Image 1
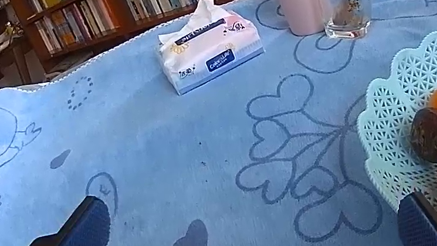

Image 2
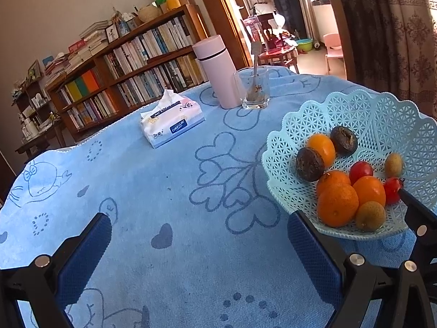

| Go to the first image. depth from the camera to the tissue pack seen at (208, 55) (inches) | 17.5 |
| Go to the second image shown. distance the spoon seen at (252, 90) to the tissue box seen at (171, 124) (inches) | 6.9 |
